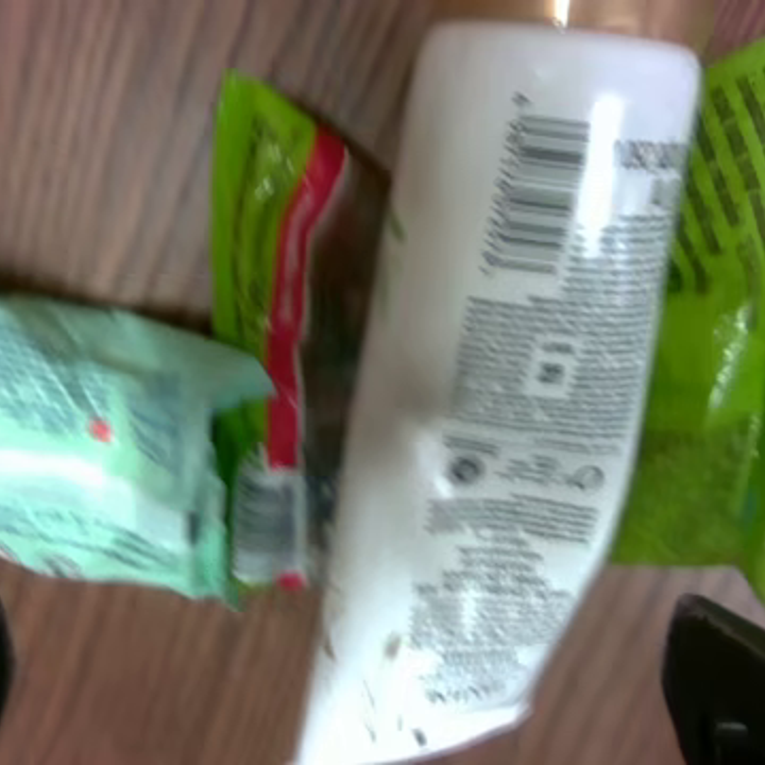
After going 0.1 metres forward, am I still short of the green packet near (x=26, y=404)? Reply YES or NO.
NO

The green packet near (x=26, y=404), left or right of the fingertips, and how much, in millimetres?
77 millimetres left

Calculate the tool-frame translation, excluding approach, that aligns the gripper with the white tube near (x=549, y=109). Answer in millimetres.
36 millimetres right / 64 millimetres up

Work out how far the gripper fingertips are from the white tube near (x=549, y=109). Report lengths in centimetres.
around 9.1 centimetres

